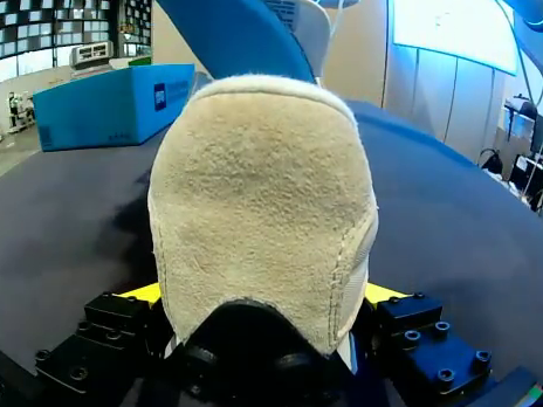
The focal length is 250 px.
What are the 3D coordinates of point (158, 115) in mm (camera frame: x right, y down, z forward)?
(-228, -176, 440)

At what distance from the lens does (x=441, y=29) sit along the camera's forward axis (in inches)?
45.15

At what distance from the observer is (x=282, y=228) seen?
6.2 centimetres

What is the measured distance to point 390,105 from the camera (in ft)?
6.244

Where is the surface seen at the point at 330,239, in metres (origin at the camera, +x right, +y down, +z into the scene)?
(0.016, 0.010, 0.064)

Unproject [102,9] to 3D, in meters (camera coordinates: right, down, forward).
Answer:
(-4.088, -4.613, 3.487)

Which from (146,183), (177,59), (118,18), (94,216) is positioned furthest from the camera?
(118,18)

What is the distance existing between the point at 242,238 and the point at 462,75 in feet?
9.074

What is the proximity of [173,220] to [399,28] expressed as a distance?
2187 millimetres

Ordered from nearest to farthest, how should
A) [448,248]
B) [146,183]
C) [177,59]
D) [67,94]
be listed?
[448,248], [146,183], [67,94], [177,59]

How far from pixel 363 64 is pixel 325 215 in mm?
2230

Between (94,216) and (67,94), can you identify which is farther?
(67,94)

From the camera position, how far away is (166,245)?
0.067m

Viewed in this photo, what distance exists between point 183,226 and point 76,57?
401.1 centimetres

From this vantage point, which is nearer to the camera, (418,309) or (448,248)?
(418,309)

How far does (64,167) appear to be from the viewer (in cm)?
30.2

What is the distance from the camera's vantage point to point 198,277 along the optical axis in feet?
0.216

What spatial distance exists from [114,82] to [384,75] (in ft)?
6.957

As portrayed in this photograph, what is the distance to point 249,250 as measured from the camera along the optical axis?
0.209 ft

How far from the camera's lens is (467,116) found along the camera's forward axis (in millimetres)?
1830

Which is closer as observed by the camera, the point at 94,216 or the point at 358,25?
the point at 94,216

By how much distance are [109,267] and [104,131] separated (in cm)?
33.7

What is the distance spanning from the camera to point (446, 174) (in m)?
0.311
